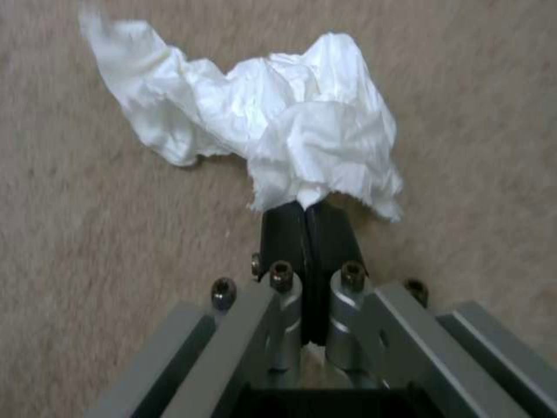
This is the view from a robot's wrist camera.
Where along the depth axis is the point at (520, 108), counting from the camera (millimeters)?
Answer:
154 millimeters
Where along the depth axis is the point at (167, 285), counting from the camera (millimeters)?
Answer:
132 millimeters
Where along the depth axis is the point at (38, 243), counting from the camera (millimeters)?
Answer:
136 millimeters
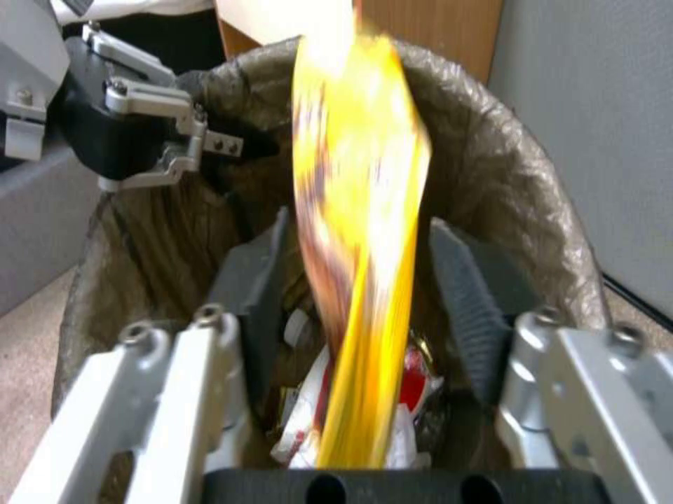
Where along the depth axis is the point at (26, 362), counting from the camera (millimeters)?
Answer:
608 millimeters
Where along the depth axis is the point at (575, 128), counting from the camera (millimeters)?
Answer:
524 millimeters
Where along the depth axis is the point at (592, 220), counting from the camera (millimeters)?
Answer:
560 millimeters
